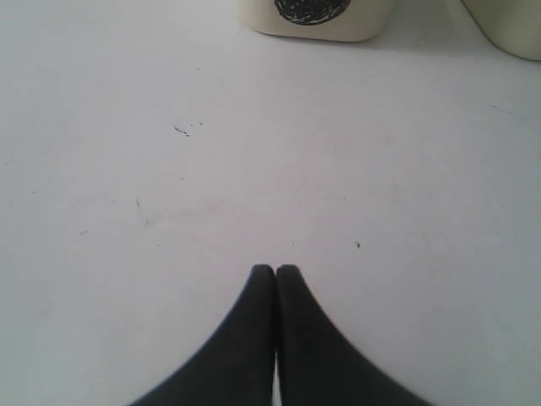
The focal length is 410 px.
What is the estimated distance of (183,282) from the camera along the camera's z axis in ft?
0.737

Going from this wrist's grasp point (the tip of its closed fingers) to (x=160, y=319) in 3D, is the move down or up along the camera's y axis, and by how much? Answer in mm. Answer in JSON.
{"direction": "down", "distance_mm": 36}

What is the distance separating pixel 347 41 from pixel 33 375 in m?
0.362

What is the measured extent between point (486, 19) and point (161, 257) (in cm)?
42.1

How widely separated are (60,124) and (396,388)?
29.6 centimetres

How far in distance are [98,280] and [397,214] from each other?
184 millimetres

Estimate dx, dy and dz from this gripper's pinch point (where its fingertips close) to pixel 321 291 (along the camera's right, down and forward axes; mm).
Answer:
(27, 27, 110)

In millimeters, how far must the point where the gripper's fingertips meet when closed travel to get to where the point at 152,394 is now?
61

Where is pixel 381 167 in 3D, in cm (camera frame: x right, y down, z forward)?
(8.1, -1.2, 30.1)

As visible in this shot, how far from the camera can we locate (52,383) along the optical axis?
0.186 m

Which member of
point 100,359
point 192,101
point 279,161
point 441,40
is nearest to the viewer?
point 100,359

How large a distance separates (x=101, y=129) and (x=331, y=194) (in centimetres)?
16.9

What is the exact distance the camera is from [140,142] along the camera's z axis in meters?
0.293

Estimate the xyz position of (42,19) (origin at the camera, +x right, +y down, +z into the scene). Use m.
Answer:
(-0.208, -0.151, 0.387)

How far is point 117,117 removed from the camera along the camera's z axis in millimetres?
308

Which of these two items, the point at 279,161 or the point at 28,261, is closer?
the point at 28,261

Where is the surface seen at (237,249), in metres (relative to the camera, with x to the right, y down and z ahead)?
(-0.018, 0.038, 0.243)

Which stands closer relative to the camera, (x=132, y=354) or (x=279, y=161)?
(x=132, y=354)

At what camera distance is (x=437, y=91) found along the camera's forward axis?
37.5cm

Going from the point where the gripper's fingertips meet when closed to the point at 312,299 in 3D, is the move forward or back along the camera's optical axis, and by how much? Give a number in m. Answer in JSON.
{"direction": "back", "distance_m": 0.025}

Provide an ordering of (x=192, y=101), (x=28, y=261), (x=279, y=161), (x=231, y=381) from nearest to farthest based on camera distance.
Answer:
(x=231, y=381) → (x=28, y=261) → (x=279, y=161) → (x=192, y=101)

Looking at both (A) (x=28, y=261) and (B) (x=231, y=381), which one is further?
(A) (x=28, y=261)

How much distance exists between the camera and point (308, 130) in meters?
0.320

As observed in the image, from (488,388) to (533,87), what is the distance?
12.05 inches

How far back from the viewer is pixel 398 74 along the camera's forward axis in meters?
0.387

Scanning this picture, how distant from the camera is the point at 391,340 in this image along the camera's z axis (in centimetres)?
21.5

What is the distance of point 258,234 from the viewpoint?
251 mm
